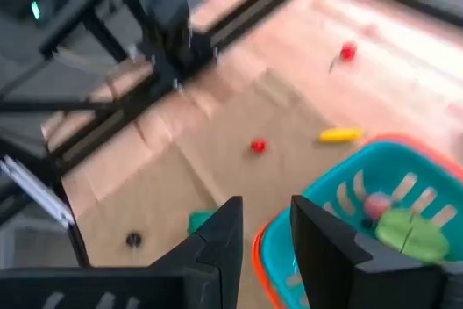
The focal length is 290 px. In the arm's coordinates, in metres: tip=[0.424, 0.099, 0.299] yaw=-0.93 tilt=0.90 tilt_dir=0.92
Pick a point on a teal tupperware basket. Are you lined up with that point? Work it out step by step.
Teal tupperware basket: at (387, 168)
Where the gripper would land, going straight down: (328, 281)
Offset right in the image: about 0.091 m
Offset up in the image: about 0.125 m
Image right, in the arm's axes = (cos(yaw), sin(yaw)) = (cos(-0.93), sin(-0.93)) = (0.598, -0.802)
Image up, in the arm's axes = (-sin(yaw), cos(yaw)) = (0.802, 0.598)
Move = offset right * image right + offset up * image up = 0.091 * (0.598, -0.802) + 0.125 * (0.802, 0.598) = (0.155, 0.002) m
Target = tip + move = (0.424, 0.099) + (0.155, 0.002) = (0.579, 0.101) m
Distance to move = sqrt(0.155^2 + 0.002^2) = 0.155 m
Lined up (within 0.02 m)? 0.155 >= 0.02, so no
